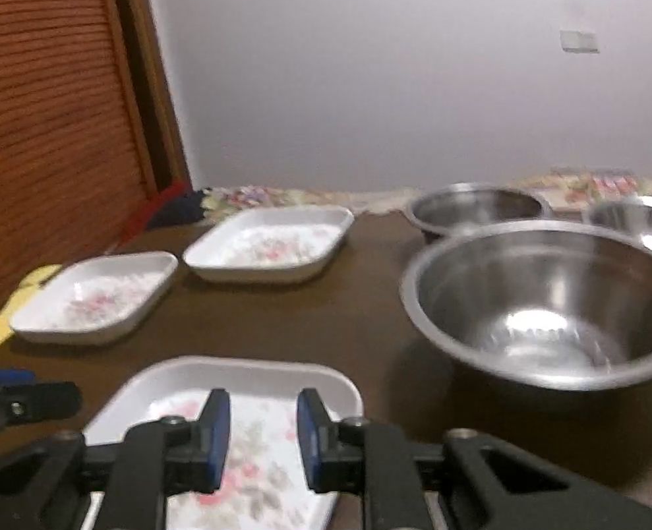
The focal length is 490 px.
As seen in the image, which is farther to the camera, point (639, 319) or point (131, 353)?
point (131, 353)

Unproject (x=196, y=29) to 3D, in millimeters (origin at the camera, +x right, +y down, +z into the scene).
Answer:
(-593, -1144, 2103)

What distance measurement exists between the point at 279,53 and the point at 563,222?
2.023 meters

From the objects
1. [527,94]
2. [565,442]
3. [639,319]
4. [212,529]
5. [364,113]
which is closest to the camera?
[212,529]

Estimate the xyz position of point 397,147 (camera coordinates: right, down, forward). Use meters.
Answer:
(0.323, -0.522, 2.128)

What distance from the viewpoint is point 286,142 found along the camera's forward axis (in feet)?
7.408

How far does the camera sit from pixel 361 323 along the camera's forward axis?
0.351 metres

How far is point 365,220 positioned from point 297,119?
1.776m

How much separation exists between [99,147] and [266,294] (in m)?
0.962

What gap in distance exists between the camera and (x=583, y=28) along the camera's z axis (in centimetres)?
165.6

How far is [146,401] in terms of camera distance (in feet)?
0.922

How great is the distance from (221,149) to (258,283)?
6.798 feet

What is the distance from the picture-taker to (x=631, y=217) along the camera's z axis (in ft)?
1.245

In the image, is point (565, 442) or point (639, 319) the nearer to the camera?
point (565, 442)

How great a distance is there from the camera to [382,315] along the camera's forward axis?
0.358 meters

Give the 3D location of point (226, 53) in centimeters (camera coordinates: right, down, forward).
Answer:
(-44.7, -100.5, 213.2)

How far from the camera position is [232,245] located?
517 mm

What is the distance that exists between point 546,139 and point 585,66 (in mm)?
377

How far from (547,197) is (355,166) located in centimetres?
112.3

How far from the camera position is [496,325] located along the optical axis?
31.2 cm

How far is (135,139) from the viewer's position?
50.31 inches

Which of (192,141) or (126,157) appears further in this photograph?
(192,141)

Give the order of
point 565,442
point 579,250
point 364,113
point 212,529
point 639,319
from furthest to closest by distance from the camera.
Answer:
point 364,113 > point 579,250 > point 639,319 > point 565,442 > point 212,529
